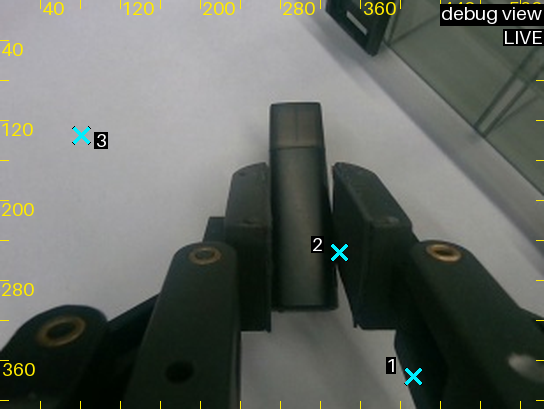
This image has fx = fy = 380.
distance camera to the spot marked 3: 141 mm
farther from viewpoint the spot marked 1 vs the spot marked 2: the spot marked 2
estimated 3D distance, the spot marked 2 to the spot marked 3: 105 mm
